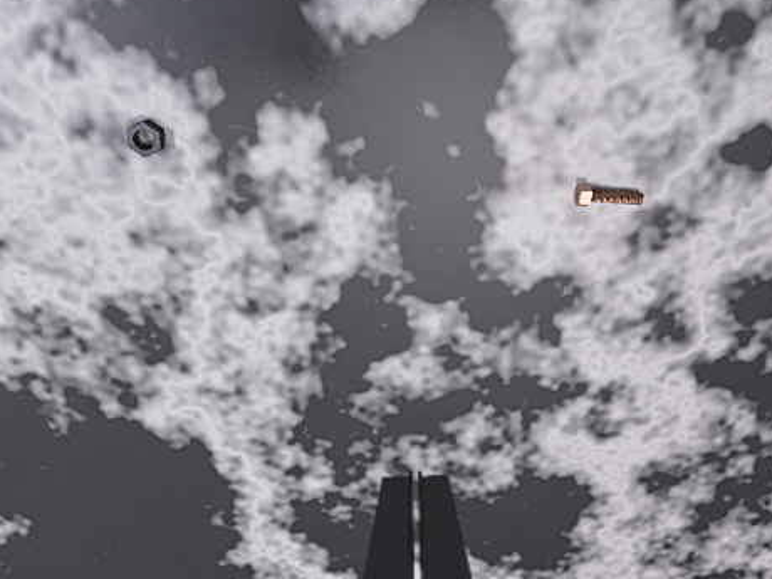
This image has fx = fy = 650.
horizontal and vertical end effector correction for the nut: 0.110 metres left, 0.015 metres up
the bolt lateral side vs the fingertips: right
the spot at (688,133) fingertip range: 0.220 metres
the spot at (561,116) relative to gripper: 0.063 metres right, 0.025 metres up, 0.184 metres forward
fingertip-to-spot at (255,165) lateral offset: 0.065 metres left
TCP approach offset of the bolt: 0.177 metres
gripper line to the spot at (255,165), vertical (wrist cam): 0.006 metres up
